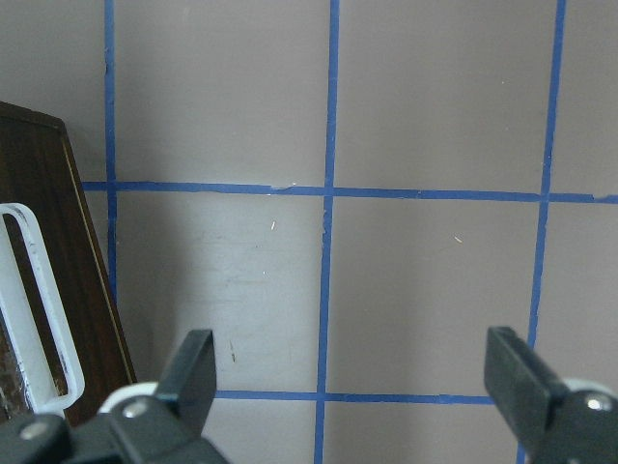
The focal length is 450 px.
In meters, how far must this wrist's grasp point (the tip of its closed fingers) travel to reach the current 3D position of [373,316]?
0.359

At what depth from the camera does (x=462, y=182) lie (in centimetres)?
49.4

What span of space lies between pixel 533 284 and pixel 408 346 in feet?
0.512

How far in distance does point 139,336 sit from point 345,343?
0.763ft

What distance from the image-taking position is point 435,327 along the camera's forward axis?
20.16 inches

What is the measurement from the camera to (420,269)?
19.86 inches

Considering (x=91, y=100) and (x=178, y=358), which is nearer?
(x=178, y=358)

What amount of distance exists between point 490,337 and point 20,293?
0.346 m

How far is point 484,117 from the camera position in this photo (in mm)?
487

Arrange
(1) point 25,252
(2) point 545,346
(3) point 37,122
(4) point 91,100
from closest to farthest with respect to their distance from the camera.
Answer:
(1) point 25,252 < (3) point 37,122 < (4) point 91,100 < (2) point 545,346

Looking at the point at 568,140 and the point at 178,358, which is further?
the point at 568,140

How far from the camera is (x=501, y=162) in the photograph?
492 millimetres

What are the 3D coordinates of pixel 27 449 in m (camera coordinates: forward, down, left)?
(0.087, 0.042, 0.056)

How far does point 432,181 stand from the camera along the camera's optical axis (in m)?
0.494

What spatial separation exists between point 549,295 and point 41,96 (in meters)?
0.598

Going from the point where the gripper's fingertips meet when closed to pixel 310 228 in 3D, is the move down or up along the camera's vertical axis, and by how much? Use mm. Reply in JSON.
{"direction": "up", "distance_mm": 40}

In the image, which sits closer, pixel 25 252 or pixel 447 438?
pixel 25 252

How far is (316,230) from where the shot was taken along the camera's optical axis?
1.637 ft

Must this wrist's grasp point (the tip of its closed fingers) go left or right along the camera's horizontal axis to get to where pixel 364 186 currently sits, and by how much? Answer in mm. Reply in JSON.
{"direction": "right", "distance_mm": 41}

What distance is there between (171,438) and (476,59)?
49.2 cm

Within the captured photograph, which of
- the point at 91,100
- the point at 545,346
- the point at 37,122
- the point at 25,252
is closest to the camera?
the point at 25,252

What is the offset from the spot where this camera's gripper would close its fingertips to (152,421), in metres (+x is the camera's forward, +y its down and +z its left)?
(-0.064, 0.002, 0.046)

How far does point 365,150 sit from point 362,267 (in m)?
0.128

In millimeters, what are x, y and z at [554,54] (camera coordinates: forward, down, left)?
(480, -187, -253)

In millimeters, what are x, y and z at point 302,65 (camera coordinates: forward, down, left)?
(480, -175, 15)

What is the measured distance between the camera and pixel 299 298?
1.663 feet

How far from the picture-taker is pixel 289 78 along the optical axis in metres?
0.481
